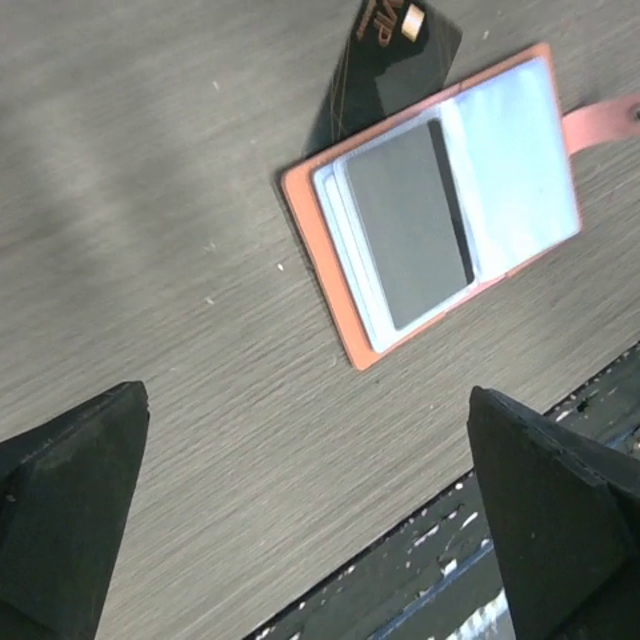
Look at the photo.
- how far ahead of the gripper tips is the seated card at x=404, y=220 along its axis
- Roughly 4.9 inches.
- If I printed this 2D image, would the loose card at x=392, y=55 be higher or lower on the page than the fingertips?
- In the 2D image, the loose card at x=392, y=55 appears higher than the fingertips.
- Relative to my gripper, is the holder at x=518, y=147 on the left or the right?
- Easy: right.
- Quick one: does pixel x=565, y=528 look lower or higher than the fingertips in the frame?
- Pixel x=565, y=528 is lower in the frame.
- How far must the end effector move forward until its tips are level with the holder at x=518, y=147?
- Roughly 6.6 inches ahead of the tips.
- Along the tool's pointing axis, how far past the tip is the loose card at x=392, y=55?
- 6.7 inches in the pointing direction.
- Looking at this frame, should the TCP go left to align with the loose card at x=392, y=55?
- No.
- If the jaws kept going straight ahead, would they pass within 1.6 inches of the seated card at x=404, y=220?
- No.
